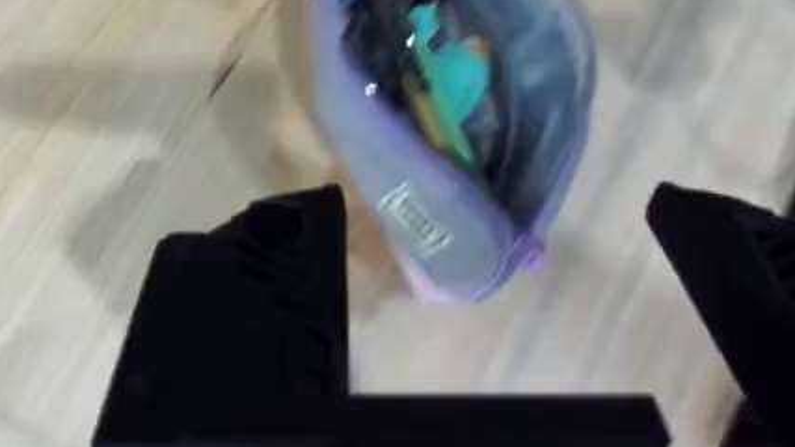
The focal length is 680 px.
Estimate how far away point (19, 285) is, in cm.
34.4
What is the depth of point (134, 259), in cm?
36.1
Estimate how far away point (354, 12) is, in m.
0.373
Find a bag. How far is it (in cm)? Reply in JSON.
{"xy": [499, 38], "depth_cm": 37.4}
